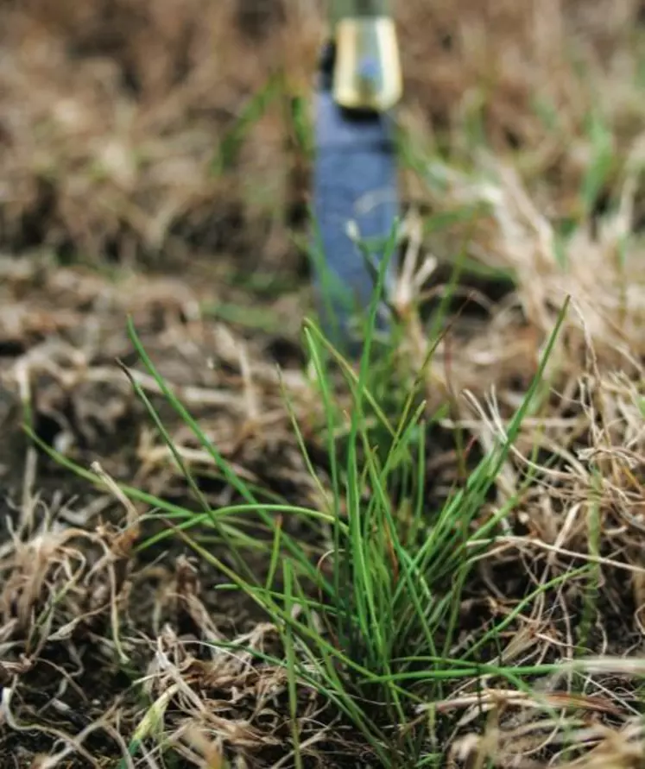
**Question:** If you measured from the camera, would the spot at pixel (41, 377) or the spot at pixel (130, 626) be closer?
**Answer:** The spot at pixel (130, 626)

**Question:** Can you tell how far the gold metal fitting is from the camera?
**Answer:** 0.333 metres

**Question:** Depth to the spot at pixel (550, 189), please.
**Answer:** 0.387 metres

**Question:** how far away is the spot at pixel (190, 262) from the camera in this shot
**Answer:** 0.381 metres

